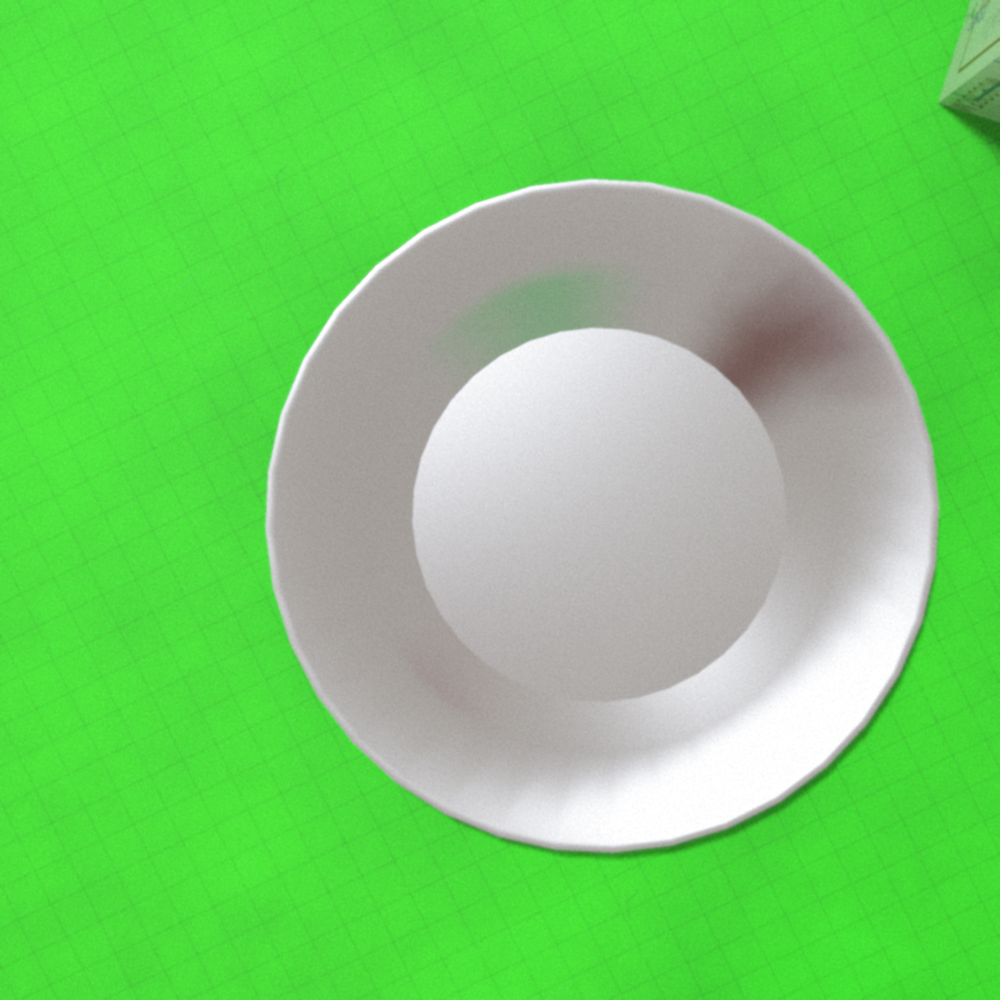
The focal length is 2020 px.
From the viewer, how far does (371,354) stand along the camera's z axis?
639 millimetres

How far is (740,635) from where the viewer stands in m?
0.653

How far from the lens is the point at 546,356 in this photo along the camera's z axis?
65.1 centimetres

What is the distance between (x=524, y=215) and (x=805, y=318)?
0.095 meters

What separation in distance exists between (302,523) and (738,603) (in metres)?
0.143

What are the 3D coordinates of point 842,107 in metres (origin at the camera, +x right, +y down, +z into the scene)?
(0.111, -0.127, 0.652)

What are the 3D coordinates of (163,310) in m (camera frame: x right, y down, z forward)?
(-0.109, -0.062, 0.655)

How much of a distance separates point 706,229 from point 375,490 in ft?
0.439

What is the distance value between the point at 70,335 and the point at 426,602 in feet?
0.474

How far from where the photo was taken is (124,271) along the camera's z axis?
65.4cm

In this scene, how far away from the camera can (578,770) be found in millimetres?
646

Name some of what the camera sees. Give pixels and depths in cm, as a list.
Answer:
- plate [602,516]: 65.2 cm

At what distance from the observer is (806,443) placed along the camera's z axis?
64.8 cm

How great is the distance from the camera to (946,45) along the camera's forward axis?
0.652 m

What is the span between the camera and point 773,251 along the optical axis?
63.3cm
